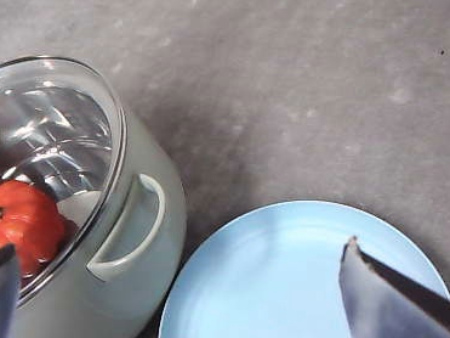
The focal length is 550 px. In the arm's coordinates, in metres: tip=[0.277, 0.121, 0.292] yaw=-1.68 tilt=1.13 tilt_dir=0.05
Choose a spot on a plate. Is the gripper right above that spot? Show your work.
Plate: pixel (292, 324)
Where the gripper would land: below the picture
Error right in the picture ≈ -0.004 m
Error up in the picture ≈ 0.100 m
Picture right, in the arm's axes = (cos(yaw), sin(yaw)) = (cos(-1.68), sin(-1.68)) = (-0.109, -0.994)
Picture up, in the arm's axes = (-sin(yaw), cos(yaw)) = (0.994, -0.109)
Move = error right * picture right + error up * picture up = -0.004 * (-0.109, -0.994) + 0.100 * (0.994, -0.109) = (0.100, -0.007) m
Target = tip + move = (0.277, 0.121) + (0.100, -0.007) = (0.377, 0.114) m
Distance to move = sqrt(0.100^2 + (-0.007)^2) = 0.100 m
Lined up (within 0.02 m)? 0.100 >= 0.02, so no
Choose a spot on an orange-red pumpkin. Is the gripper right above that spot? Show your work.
Orange-red pumpkin: pixel (11, 218)
Where the gripper would land: below the picture
Error right in the picture ≈ -0.191 m
Error up in the picture ≈ 0.167 m
Picture right, in the arm's axes = (cos(yaw), sin(yaw)) = (cos(-1.68), sin(-1.68)) = (-0.109, -0.994)
Picture up, in the arm's axes = (-sin(yaw), cos(yaw)) = (0.994, -0.109)
Move = error right * picture right + error up * picture up = -0.191 * (-0.109, -0.994) + 0.167 * (0.994, -0.109) = (0.187, 0.172) m
Target = tip + move = (0.277, 0.121) + (0.187, 0.172) = (0.464, 0.293) m
Distance to move = sqrt(0.187^2 + 0.172^2) = 0.254 m
Lined up (within 0.02 m)? 0.254 >= 0.02, so no
